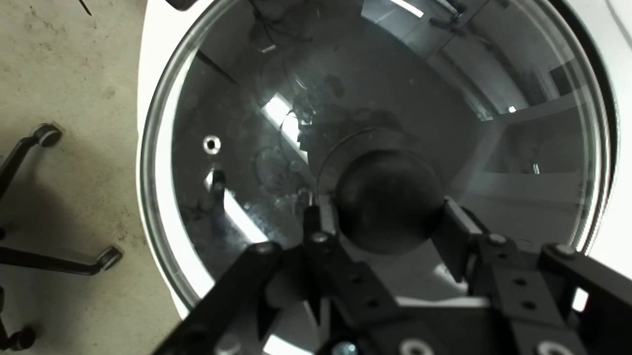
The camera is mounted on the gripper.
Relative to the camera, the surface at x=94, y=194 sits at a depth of 110.1 centimetres.
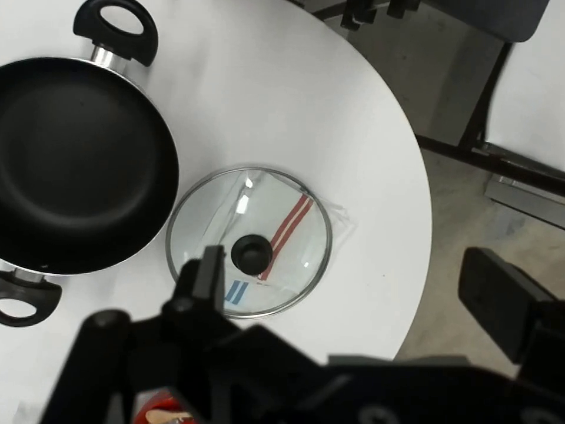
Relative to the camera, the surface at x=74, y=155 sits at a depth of 55.5 centimetres.
